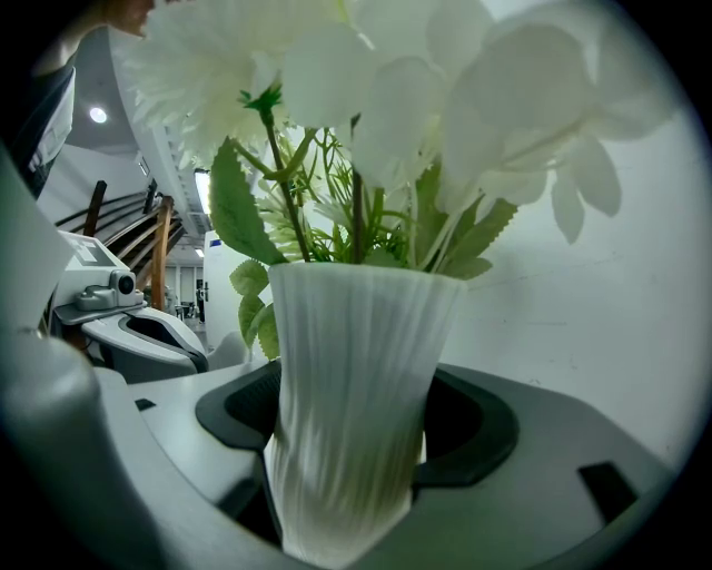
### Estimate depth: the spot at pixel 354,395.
about 5.5cm

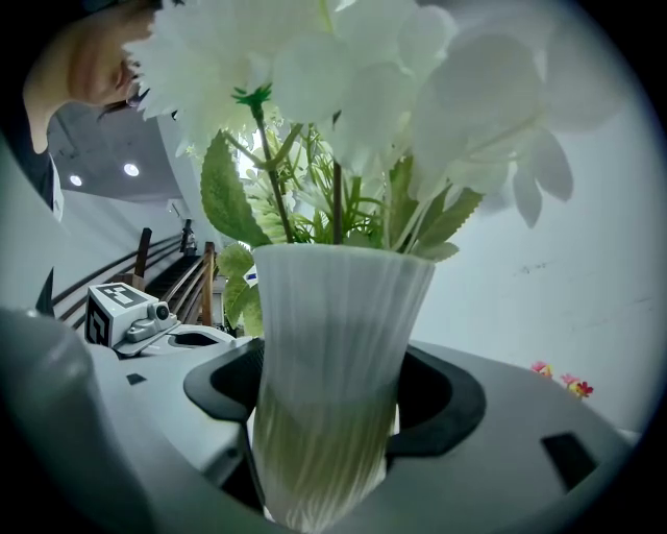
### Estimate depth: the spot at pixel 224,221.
about 8.4cm

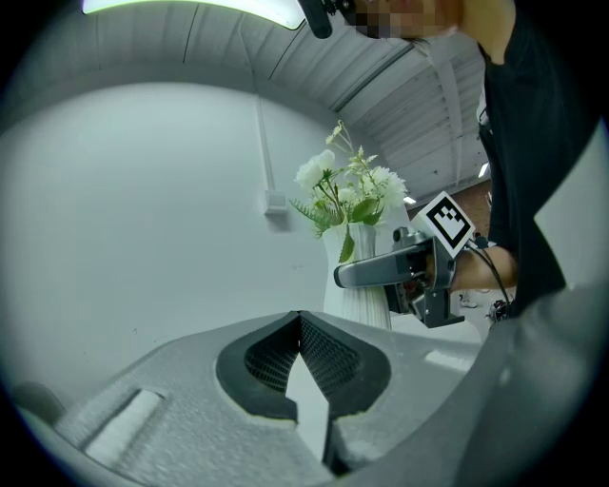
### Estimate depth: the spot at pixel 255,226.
about 36.4cm

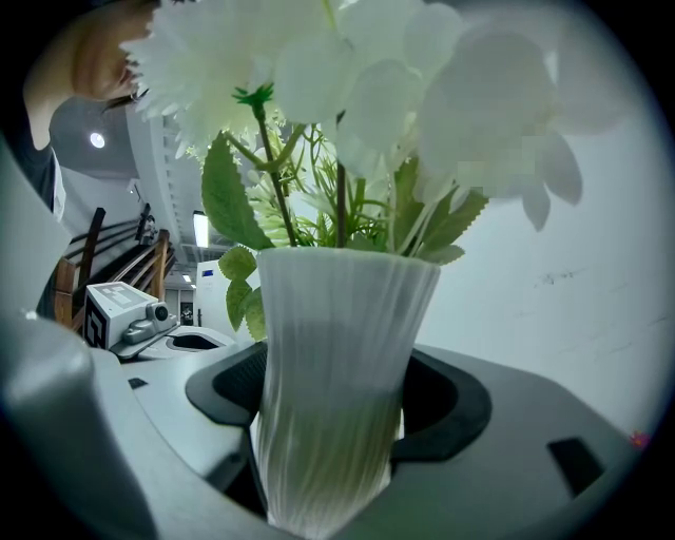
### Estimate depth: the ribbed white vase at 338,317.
about 6.8cm

